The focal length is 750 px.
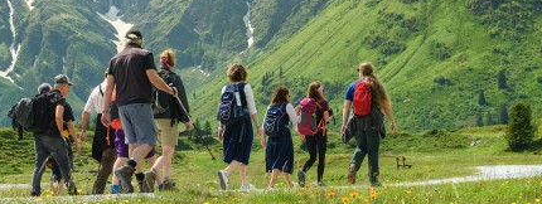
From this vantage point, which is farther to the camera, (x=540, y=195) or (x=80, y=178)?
(x=80, y=178)

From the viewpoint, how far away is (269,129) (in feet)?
61.3

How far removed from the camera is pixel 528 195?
36.8ft

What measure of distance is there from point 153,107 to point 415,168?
37.3 metres

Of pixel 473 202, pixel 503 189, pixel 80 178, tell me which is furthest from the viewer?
pixel 80 178

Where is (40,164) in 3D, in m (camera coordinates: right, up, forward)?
(-5.20, -1.41, 16.59)

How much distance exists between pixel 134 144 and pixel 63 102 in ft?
11.1

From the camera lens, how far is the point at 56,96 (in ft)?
55.4

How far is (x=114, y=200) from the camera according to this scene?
470 inches

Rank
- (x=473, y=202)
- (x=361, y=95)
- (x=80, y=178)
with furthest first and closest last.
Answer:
(x=80, y=178) > (x=361, y=95) > (x=473, y=202)

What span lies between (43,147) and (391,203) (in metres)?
9.39

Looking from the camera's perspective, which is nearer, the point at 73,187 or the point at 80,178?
the point at 73,187

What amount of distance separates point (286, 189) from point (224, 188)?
3422 mm

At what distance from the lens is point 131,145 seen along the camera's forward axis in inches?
566

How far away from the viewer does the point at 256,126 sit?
52.4ft

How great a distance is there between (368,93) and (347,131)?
1068 mm

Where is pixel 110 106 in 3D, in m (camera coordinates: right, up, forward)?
(-3.27, -0.09, 15.01)

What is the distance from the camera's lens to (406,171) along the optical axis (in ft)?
131

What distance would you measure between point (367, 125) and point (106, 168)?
6152mm

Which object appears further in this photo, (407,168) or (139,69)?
(407,168)

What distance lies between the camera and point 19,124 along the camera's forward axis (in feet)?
53.7

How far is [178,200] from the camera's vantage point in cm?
1040

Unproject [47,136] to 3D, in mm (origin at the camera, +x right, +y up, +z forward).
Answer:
(-5055, -782, 16605)
